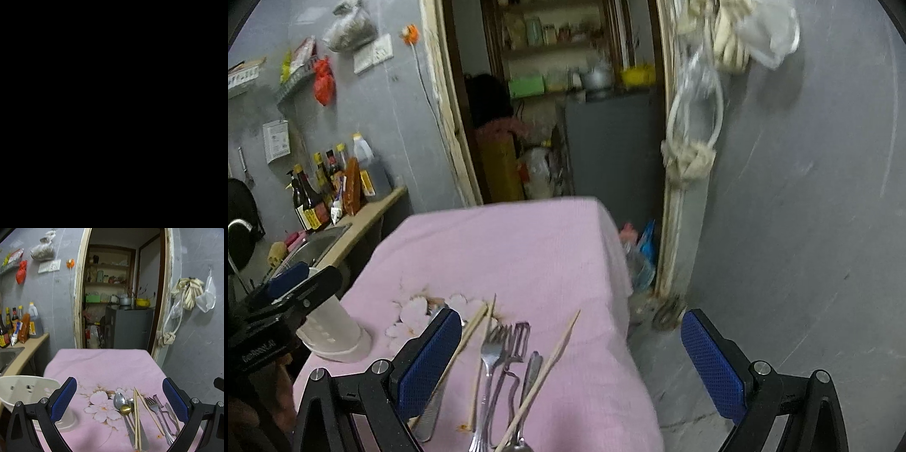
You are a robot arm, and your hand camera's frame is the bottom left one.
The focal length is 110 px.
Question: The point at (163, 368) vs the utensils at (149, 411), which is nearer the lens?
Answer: Pretty sure it's the utensils at (149, 411).

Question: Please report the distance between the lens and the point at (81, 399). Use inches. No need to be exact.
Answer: Estimated at 10in.

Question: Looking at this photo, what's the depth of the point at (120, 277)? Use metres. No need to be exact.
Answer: That's 1.82m.

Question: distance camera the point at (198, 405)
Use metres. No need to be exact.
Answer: I'd estimate 0.05m.

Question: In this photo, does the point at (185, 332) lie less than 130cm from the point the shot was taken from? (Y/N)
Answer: Y

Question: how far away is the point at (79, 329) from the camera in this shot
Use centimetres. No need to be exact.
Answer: The camera is 77cm from the point at (79, 329).

